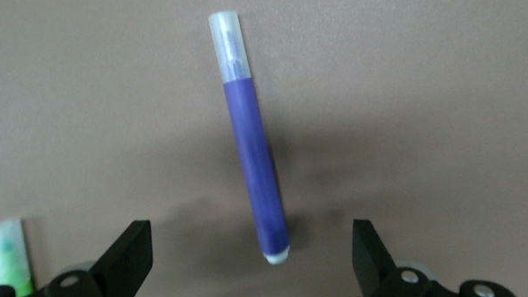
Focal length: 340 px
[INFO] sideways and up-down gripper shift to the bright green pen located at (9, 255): Left by 5.3 inches / down by 1.0 inches.
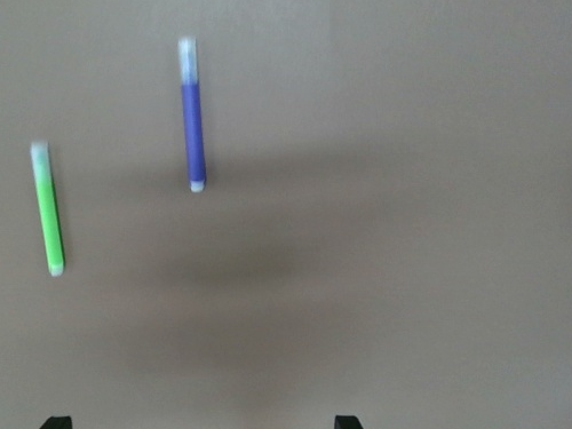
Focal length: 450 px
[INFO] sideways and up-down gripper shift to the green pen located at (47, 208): Left by 6.9 inches / up by 3.5 inches.
